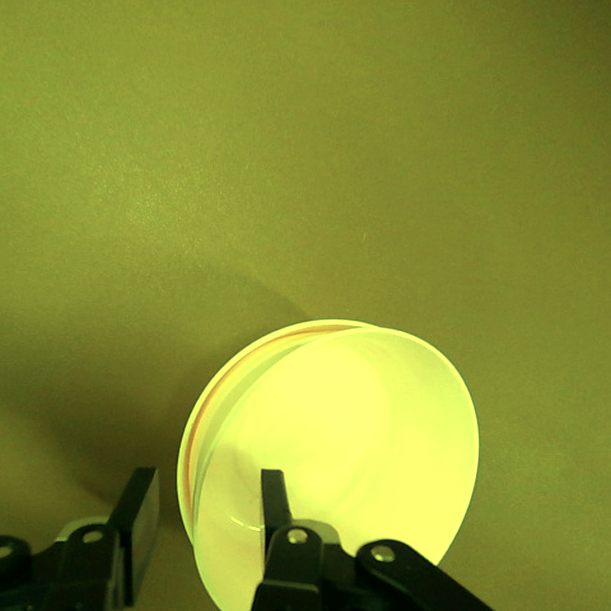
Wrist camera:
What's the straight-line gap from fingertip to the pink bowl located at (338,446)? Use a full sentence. The gap between the jaw tips and the pink bowl located at (338,446) is about 8.4 cm.
